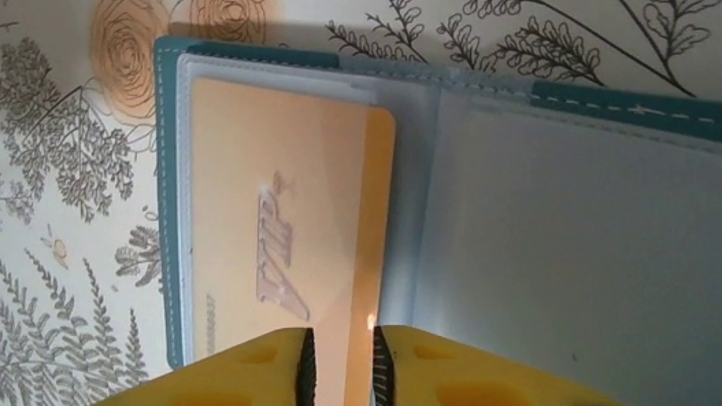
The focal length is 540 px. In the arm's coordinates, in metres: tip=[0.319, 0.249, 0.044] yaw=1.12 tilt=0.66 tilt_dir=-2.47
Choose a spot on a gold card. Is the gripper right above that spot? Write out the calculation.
Gold card: pixel (289, 168)
Spot straight below the gripper: (401, 304)
Gap right in the picture: about -0.025 m
Gap up in the picture: about 0.027 m
Picture right, in the arm's axes = (cos(yaw), sin(yaw)) = (cos(1.12), sin(1.12)) = (0.436, 0.900)
Picture up, in the arm's axes = (-sin(yaw), cos(yaw)) = (-0.900, 0.436)
Move = gap right * picture right + gap up * picture up = -0.025 * (0.436, 0.900) + 0.027 * (-0.900, 0.436) = (-0.035, -0.011) m
New position = tip + move = (0.319, 0.249) + (-0.035, -0.011) = (0.284, 0.238) m
Distance to move = sqrt((-0.035)^2 + (-0.011)^2) = 0.037 m
Lined up (within 0.02 m)? 0.037 >= 0.02, so no
